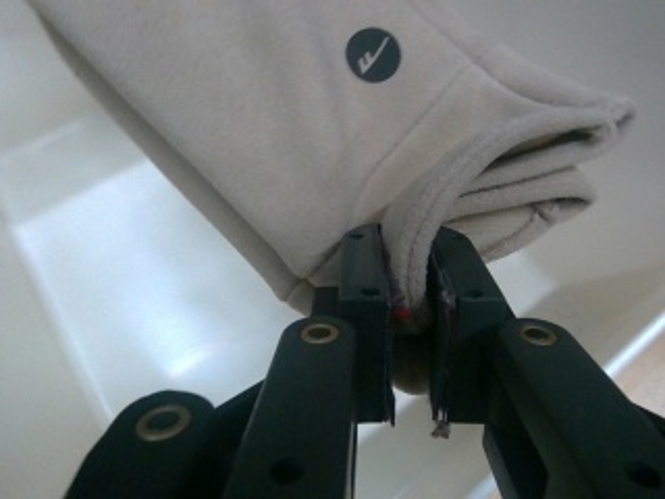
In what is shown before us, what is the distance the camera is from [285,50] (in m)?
0.14

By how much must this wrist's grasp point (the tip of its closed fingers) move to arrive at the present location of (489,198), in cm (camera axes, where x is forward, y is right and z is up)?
(-0.1, 2.3, 2.0)

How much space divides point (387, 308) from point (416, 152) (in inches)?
2.41

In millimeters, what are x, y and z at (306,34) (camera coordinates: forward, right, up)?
(150, -8, 72)

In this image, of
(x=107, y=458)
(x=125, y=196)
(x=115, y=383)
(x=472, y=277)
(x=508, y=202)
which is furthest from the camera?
(x=125, y=196)

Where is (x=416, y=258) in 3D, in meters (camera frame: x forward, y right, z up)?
(0.093, 0.018, -0.002)

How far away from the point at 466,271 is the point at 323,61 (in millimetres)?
93

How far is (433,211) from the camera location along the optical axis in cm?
9.4

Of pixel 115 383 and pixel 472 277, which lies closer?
pixel 472 277

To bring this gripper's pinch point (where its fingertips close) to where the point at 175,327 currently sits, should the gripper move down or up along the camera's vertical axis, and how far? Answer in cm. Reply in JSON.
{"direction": "down", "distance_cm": 2.8}

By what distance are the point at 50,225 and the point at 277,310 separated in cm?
13.0

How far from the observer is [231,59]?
0.461 ft

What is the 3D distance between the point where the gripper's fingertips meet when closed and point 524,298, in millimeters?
126

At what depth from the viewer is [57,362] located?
194 millimetres

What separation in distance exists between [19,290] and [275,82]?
155 millimetres

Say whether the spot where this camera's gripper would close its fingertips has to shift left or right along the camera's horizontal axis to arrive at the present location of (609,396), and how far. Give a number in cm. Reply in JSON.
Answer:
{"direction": "right", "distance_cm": 1.9}

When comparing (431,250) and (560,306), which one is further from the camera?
(560,306)

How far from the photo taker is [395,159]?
0.405ft

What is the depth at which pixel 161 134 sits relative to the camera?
12.6cm

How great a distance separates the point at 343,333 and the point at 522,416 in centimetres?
2.9

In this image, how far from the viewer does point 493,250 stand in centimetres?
11.4

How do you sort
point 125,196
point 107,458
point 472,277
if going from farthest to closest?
point 125,196 > point 472,277 > point 107,458

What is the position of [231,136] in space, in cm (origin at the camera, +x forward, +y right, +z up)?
(12.5, -2.7, 3.1)

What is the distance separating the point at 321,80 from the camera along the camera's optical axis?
140 millimetres

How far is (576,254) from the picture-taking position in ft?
0.69

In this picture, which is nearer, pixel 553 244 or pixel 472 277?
pixel 472 277

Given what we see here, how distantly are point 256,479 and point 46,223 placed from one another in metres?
0.24
